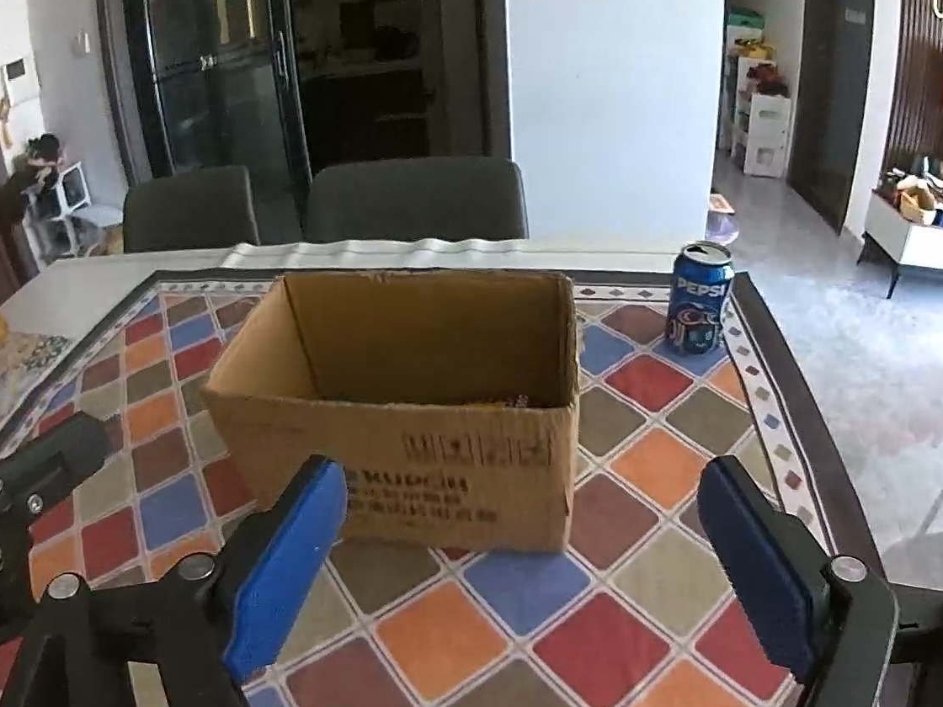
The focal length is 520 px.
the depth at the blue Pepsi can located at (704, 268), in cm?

47.5 cm

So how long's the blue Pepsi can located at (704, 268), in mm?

116 mm

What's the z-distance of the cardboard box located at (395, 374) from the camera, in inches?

17.2 in

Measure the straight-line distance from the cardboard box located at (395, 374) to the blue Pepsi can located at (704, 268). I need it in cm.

30.2 cm

